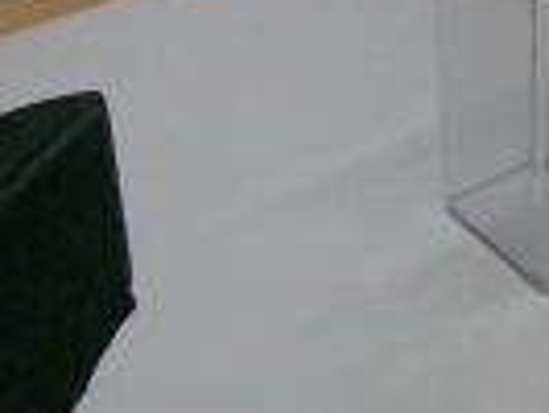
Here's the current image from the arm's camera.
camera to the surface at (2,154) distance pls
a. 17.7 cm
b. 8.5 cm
b
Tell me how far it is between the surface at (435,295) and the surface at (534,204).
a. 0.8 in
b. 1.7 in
b
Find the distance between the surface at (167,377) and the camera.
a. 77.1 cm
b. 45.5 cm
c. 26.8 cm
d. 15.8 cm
c
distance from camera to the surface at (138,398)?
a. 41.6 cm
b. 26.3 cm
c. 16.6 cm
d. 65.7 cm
b
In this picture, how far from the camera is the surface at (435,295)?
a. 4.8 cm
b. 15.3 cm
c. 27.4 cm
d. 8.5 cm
c
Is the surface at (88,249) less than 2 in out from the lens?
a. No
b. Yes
a
